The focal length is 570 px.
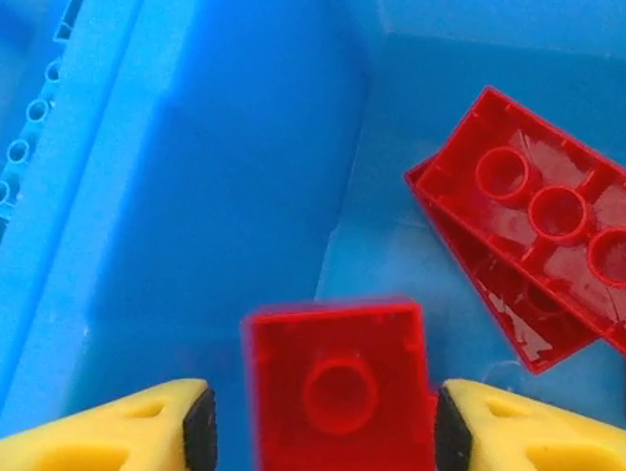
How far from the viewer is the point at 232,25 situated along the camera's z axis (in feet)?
0.346

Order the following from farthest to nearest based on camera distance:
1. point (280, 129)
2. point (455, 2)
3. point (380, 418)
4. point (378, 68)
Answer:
point (378, 68) → point (455, 2) → point (280, 129) → point (380, 418)

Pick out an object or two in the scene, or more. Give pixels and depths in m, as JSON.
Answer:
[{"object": "red brick", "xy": [333, 393], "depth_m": 0.116}, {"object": "divider", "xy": [164, 78], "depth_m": 0.092}]

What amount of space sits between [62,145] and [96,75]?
0.013 m

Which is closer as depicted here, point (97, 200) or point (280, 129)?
point (97, 200)

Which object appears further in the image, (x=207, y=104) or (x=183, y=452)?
(x=207, y=104)

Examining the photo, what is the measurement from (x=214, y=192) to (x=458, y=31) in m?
0.113

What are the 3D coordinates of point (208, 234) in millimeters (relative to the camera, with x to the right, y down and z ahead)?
(-20, 0, 114)

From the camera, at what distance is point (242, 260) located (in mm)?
130

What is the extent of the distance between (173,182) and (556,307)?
0.100m

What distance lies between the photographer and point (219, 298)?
12.3cm

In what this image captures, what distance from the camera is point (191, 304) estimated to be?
11.3 centimetres

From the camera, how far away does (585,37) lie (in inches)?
6.67

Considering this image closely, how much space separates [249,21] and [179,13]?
0.022 m

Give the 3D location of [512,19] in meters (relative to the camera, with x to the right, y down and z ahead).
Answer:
(0.061, -0.066, 0.170)

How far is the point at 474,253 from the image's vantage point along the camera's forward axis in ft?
0.515

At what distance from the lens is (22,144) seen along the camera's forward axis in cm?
20.6

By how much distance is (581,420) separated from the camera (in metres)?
0.077
